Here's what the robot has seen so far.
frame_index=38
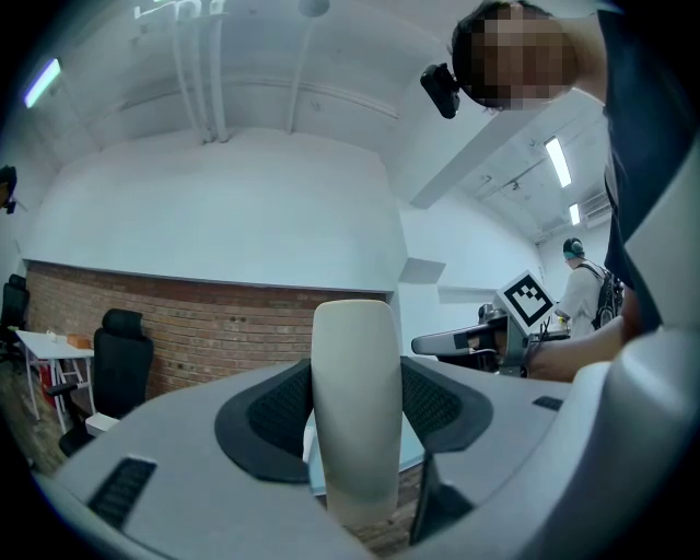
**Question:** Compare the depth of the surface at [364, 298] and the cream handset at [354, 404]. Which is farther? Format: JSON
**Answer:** {"answer": "surface at [364, 298]"}

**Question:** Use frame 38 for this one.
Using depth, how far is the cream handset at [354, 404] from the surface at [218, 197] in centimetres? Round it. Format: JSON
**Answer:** {"answer_cm": 149}

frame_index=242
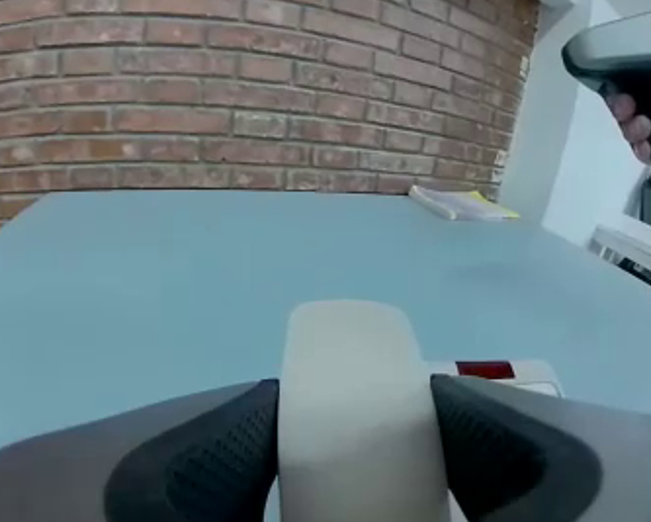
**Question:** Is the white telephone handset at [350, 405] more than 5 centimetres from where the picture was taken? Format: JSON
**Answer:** {"answer": true}

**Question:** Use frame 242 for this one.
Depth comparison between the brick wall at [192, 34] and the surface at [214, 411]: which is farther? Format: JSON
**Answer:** {"answer": "brick wall at [192, 34]"}

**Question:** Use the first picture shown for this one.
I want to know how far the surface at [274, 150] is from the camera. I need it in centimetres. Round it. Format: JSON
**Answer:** {"answer_cm": 123}

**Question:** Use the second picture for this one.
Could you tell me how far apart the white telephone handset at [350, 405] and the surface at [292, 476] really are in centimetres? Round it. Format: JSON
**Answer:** {"answer_cm": 3}

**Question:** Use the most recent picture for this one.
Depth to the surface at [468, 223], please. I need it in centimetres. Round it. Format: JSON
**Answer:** {"answer_cm": 62}

